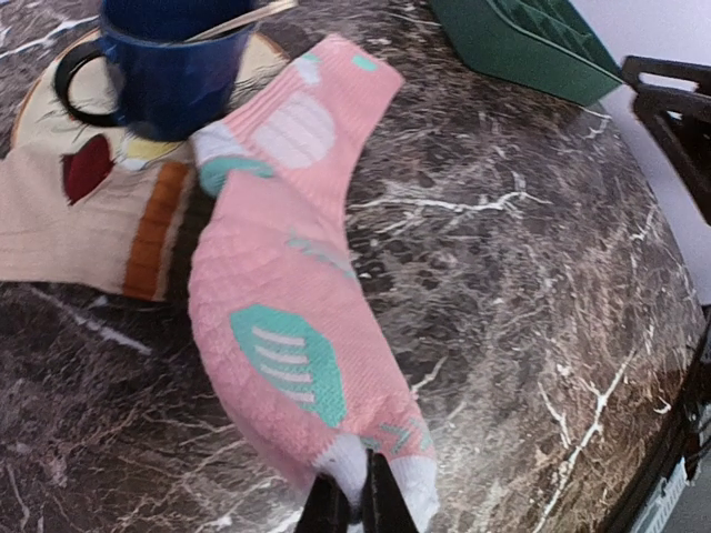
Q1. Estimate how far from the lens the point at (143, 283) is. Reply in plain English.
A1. The point at (143, 283) sits 167 mm from the camera.

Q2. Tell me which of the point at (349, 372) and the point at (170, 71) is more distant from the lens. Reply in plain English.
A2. From the camera's viewpoint, the farther of the point at (349, 372) and the point at (170, 71) is the point at (170, 71).

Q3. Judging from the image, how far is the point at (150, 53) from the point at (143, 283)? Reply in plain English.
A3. The point at (143, 283) lies at a distance from the point at (150, 53) of about 110 mm.

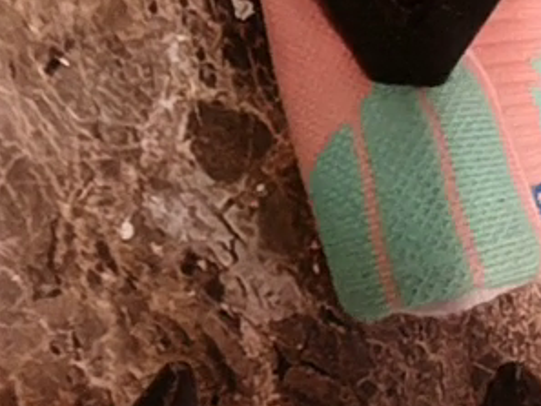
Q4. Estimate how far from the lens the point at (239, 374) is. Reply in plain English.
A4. The point at (239, 374) sits 124 mm from the camera.

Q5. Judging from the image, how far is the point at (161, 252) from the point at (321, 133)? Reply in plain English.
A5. The point at (321, 133) lies at a distance from the point at (161, 252) of about 39 mm.

